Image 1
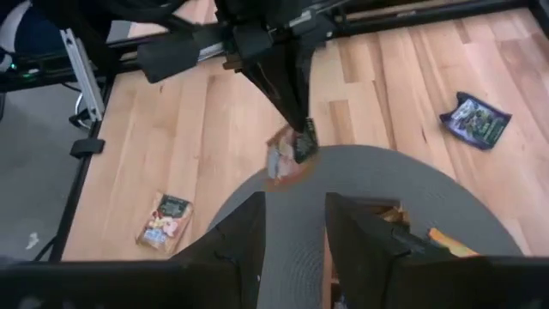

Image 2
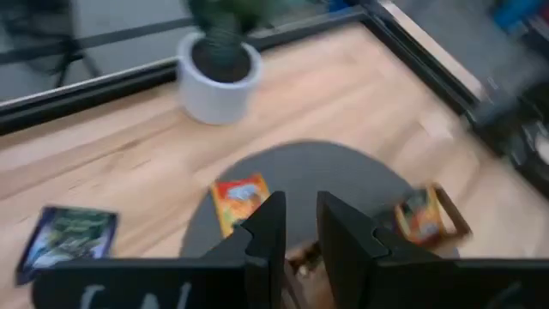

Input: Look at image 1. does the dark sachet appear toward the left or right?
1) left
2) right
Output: 2
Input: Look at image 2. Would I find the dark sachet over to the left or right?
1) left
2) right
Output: 1
